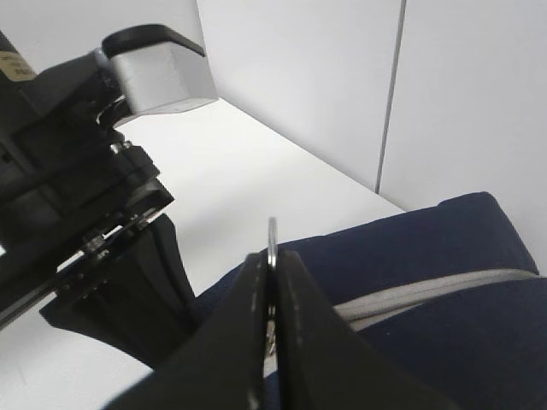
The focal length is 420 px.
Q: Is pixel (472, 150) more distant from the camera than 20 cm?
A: Yes.
